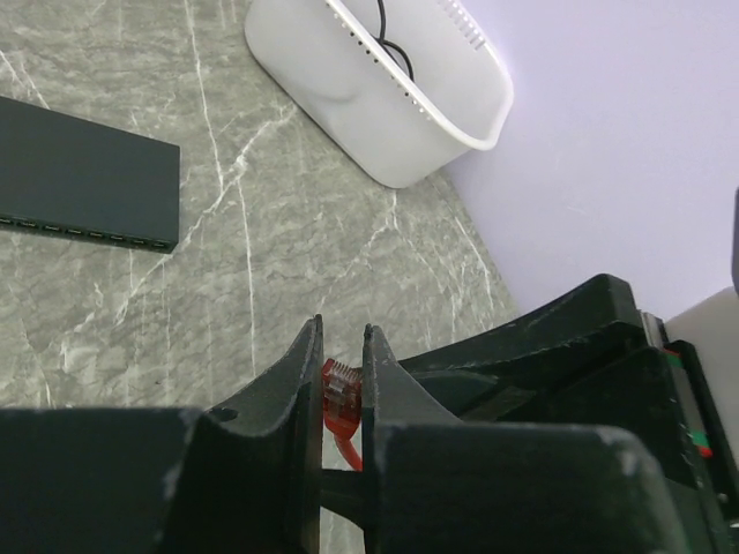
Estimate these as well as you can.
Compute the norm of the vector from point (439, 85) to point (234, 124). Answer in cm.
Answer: 35.6 cm
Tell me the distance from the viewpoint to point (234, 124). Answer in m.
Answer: 0.495 m
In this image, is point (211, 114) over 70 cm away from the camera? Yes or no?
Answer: No
